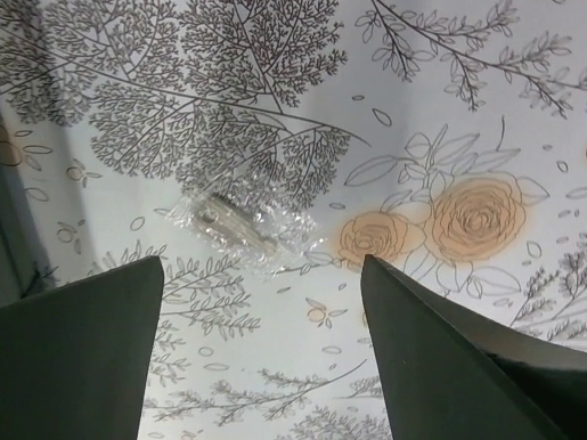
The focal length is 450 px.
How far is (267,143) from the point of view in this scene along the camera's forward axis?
15.9 centimetres

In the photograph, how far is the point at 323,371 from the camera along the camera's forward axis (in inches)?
8.60

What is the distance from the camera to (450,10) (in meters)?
0.141

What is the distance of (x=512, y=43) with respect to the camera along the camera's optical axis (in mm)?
148

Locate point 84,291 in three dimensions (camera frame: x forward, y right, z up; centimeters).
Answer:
(10.1, -4.9, -1.7)

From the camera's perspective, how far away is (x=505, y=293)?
0.658 feet

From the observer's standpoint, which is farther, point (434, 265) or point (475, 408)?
point (434, 265)

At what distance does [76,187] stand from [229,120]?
0.209ft

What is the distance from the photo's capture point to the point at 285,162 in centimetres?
16.3

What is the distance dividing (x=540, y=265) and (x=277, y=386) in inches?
5.22

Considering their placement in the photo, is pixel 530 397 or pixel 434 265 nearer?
pixel 530 397

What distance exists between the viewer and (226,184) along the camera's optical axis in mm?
166

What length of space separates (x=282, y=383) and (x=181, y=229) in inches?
3.86

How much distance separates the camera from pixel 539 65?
0.152 metres

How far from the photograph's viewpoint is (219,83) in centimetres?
14.7

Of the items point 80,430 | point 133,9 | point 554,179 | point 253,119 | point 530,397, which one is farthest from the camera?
point 554,179

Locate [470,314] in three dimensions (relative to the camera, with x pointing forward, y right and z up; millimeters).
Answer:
(97, 37, -20)

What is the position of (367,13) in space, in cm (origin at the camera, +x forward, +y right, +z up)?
(14.0, 2.3, 6.5)

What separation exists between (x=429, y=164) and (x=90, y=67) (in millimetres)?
123

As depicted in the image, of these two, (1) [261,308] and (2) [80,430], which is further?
(1) [261,308]

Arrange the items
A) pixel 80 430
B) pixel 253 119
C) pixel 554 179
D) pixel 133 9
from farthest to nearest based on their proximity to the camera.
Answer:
1. pixel 554 179
2. pixel 253 119
3. pixel 133 9
4. pixel 80 430

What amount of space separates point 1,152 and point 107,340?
0.332 feet

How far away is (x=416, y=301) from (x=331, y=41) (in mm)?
87
